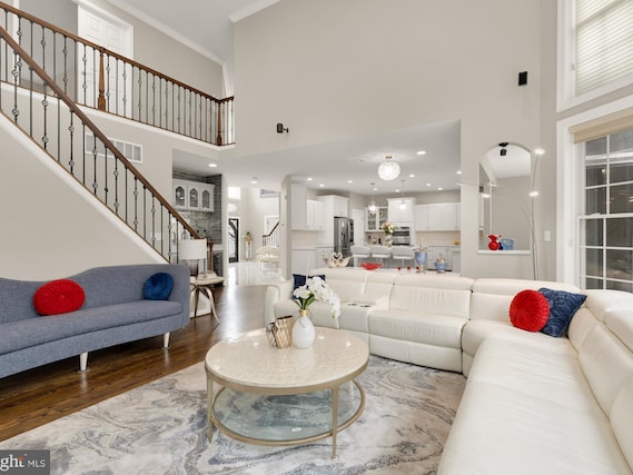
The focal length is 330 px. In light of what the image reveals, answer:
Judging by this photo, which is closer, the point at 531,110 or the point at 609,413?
the point at 609,413

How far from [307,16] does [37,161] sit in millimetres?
4492

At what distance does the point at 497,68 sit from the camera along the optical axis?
12.9ft

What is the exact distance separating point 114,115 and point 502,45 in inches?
220

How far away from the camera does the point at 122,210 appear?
5547 millimetres

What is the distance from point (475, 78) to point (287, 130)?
9.85 ft

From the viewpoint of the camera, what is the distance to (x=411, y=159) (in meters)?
6.34

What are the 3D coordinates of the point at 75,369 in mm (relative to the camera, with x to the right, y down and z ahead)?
(-2174, 1195, 3093)

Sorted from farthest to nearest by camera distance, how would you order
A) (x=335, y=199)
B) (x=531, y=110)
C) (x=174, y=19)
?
(x=335, y=199) → (x=174, y=19) → (x=531, y=110)

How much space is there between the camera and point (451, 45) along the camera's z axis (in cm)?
423

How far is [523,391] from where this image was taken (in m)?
1.59

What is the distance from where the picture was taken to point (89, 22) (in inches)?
248

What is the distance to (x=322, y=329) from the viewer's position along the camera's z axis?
8.88ft

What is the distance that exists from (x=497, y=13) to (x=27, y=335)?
5724 millimetres

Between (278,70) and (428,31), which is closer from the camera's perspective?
(428,31)

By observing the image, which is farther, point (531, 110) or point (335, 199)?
point (335, 199)

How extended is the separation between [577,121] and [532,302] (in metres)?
2.07

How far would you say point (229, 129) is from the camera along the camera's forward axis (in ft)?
25.9

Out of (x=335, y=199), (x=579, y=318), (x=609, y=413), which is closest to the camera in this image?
(x=609, y=413)

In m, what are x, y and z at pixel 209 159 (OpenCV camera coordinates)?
(-2.15, -1.58, 6.82)

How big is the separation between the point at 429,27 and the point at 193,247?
4.30m

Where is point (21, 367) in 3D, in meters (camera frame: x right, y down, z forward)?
(-2.23, 0.99, 2.61)

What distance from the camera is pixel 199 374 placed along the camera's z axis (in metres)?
2.95
